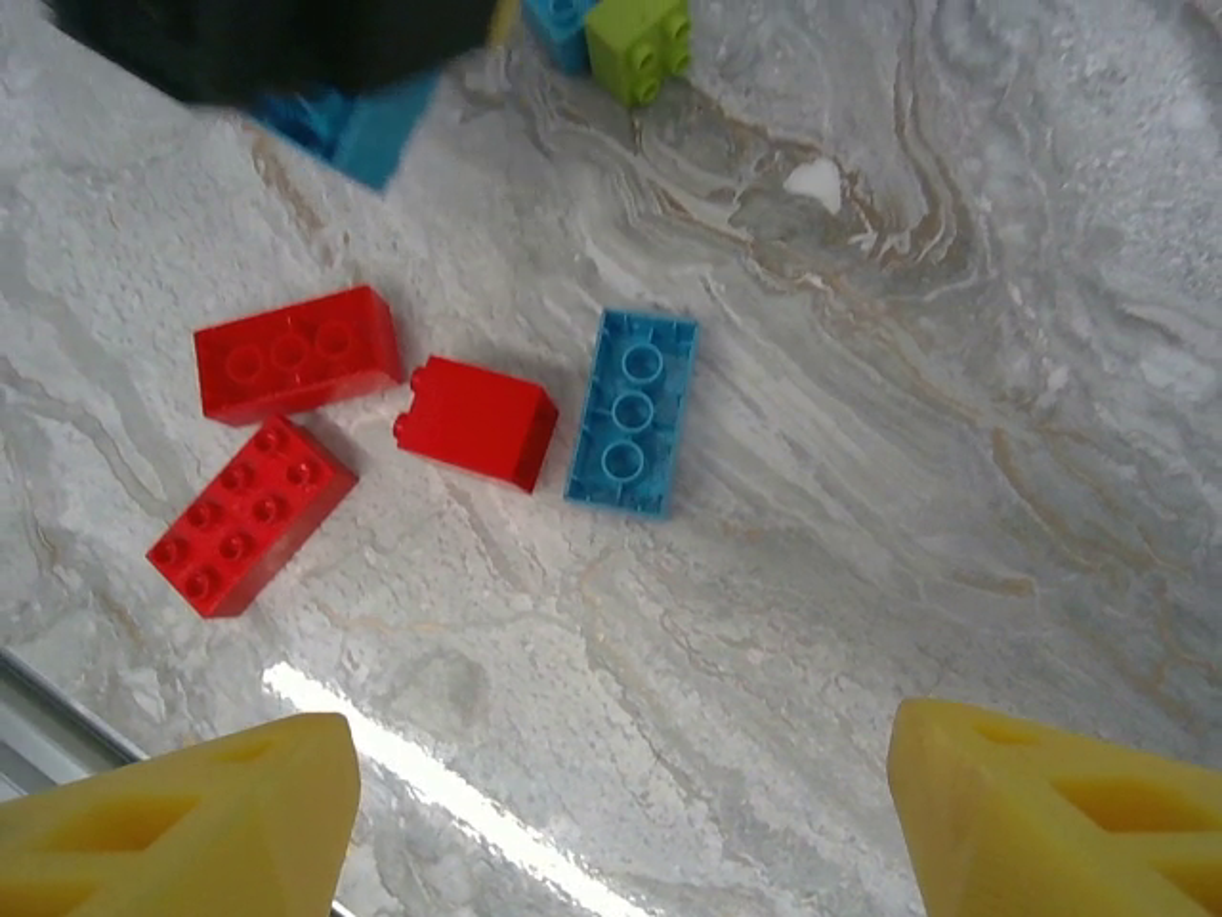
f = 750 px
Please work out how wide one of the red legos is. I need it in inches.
1.4
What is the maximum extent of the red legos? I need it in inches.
2.7
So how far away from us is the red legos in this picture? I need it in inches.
9.8
